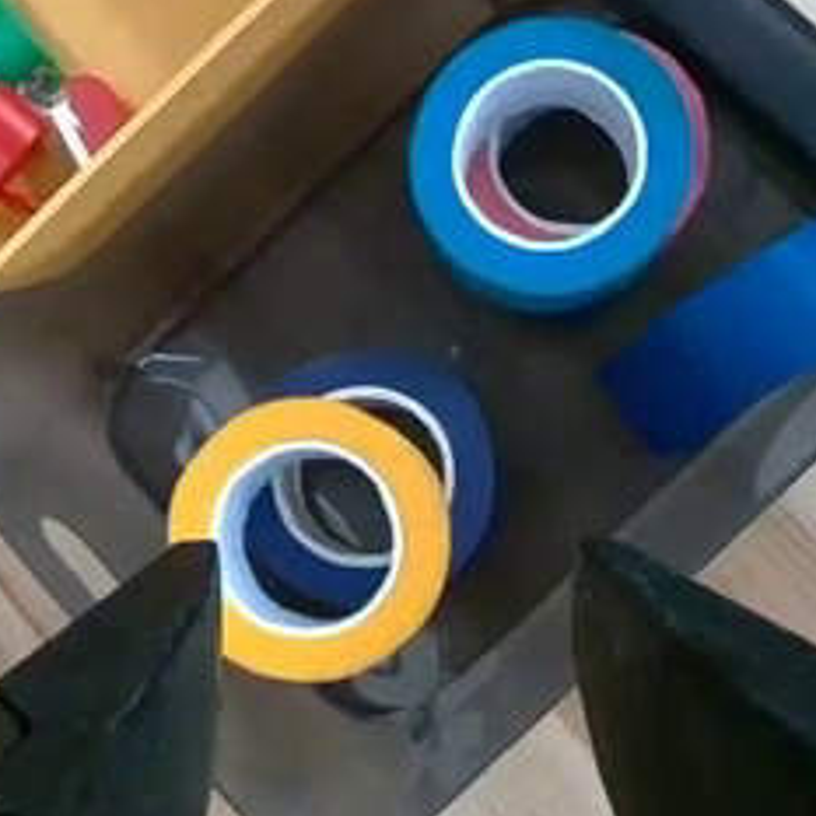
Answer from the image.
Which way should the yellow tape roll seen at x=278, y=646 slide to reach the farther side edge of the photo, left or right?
Right
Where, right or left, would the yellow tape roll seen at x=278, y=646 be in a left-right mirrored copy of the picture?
Right
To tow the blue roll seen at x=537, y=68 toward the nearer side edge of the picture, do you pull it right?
Yes
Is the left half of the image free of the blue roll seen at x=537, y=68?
Yes
